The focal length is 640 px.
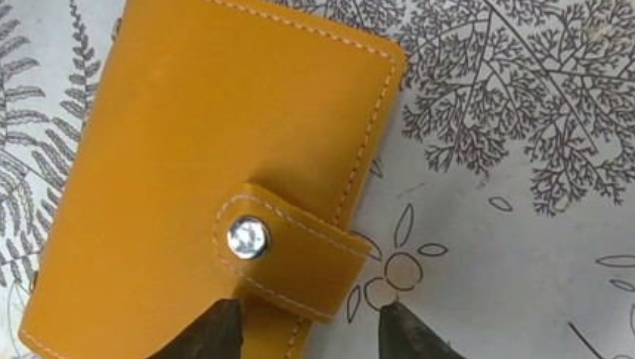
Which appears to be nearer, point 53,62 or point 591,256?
point 591,256

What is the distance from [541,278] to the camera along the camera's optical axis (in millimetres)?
148

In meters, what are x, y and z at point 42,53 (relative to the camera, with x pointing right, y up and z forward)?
(-0.082, 0.037, 0.193)

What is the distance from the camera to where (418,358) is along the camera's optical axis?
10.3 centimetres

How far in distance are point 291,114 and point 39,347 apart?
3.58 inches

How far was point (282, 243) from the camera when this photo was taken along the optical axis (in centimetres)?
14.3

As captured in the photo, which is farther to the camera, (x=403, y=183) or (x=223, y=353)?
(x=403, y=183)

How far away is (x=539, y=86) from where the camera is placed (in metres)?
0.15

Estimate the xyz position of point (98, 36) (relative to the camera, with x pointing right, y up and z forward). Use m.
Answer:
(-0.063, 0.041, 0.188)

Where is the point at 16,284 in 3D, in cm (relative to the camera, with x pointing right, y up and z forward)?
(-9.0, -3.1, 18.8)

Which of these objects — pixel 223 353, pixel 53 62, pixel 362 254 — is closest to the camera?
pixel 223 353

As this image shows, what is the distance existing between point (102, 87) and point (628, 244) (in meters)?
0.13

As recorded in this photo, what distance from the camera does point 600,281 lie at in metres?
0.14

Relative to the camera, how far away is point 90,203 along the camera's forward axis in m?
0.16

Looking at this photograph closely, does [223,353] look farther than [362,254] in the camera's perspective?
No

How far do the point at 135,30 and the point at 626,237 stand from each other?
0.410 feet

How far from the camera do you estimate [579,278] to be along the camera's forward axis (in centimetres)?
14.6

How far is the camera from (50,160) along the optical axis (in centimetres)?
18.9

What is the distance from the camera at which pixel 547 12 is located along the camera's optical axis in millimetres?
154

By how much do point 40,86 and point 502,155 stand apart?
134 millimetres

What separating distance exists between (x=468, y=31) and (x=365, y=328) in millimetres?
77

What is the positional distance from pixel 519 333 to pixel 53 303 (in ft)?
0.38

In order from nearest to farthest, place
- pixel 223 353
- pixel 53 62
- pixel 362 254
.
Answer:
pixel 223 353, pixel 362 254, pixel 53 62
